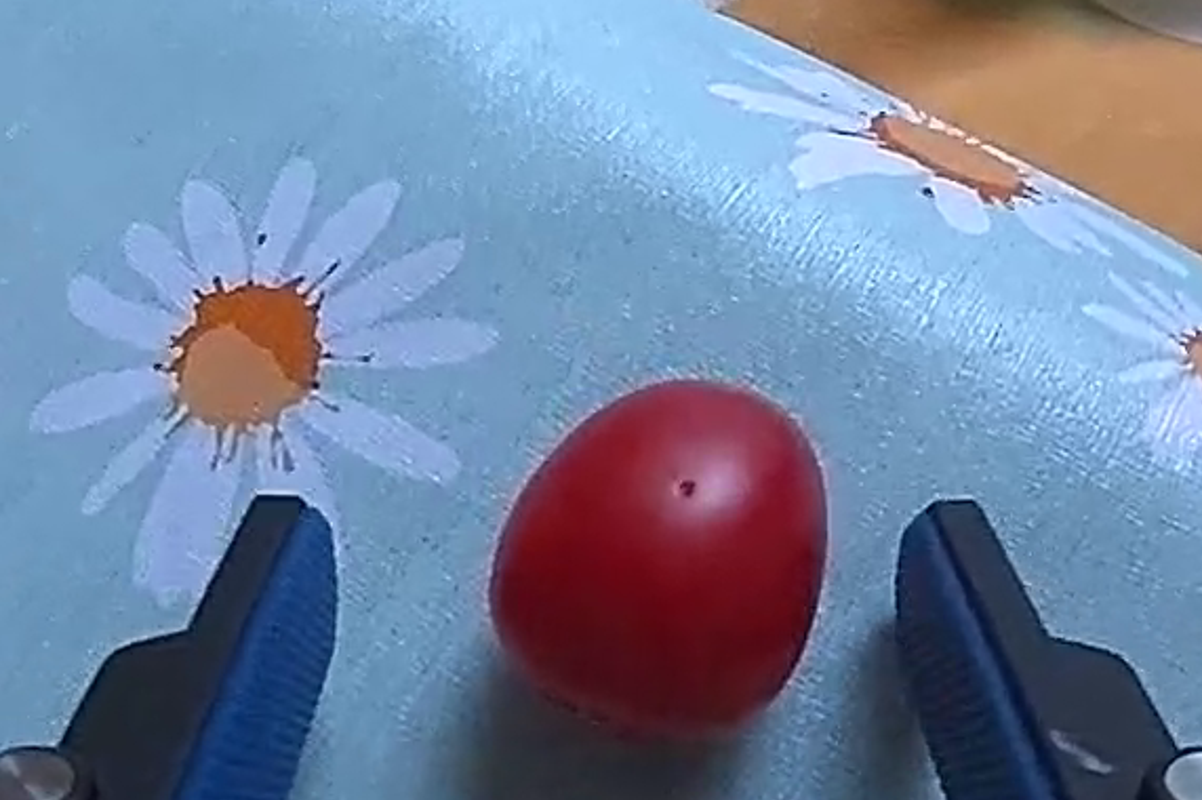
Prompt: What width must the gripper clear to close on the untouched red tomato in inches? Return JSON.
Response: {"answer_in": 1.1}

Prompt: Ranking the daisy cloth and the untouched red tomato by distance from the camera, which comes out farther? Return JSON.
Response: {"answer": "daisy cloth"}

